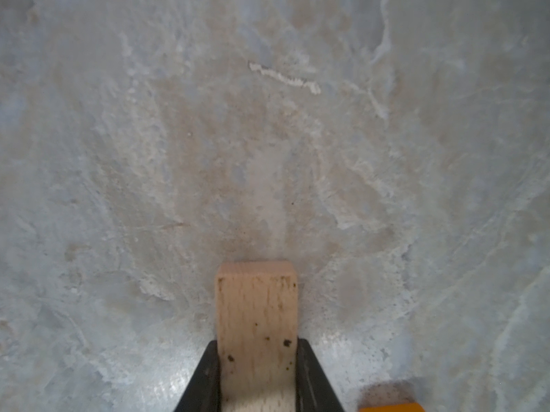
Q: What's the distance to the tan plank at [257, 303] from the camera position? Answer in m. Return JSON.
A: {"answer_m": 0.080}
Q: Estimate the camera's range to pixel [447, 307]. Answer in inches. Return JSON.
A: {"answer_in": 4.1}
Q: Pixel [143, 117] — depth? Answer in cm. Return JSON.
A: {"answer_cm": 8.6}
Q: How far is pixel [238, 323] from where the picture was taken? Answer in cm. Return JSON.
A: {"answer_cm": 7.9}
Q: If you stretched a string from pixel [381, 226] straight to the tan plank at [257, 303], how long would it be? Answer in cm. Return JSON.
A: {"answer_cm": 5.8}
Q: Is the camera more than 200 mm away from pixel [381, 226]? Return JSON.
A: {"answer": false}
